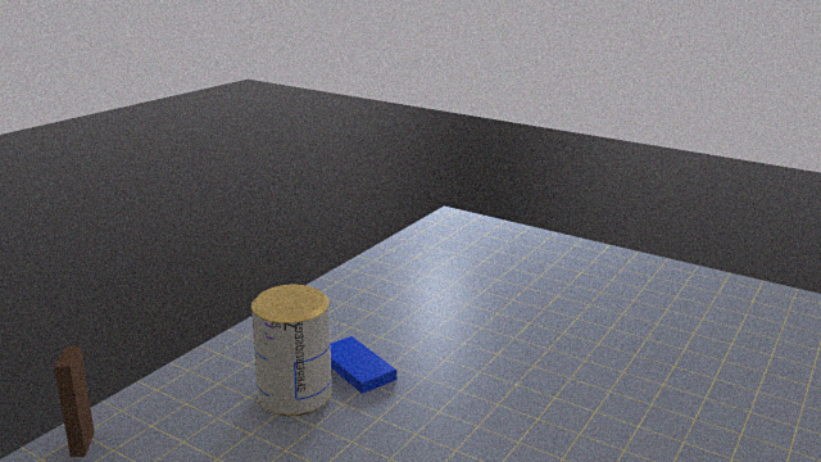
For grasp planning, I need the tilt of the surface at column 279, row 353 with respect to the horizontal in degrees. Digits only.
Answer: 90
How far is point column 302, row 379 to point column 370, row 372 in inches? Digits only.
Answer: 3.6
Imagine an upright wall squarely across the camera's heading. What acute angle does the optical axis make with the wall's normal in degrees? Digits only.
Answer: 22
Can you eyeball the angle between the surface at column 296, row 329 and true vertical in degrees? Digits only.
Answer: 0
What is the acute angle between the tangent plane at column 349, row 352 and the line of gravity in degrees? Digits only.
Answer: 90
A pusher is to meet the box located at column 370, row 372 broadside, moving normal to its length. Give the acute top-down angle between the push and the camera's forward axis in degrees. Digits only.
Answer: 53
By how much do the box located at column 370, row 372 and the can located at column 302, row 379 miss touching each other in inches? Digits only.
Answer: 0.8
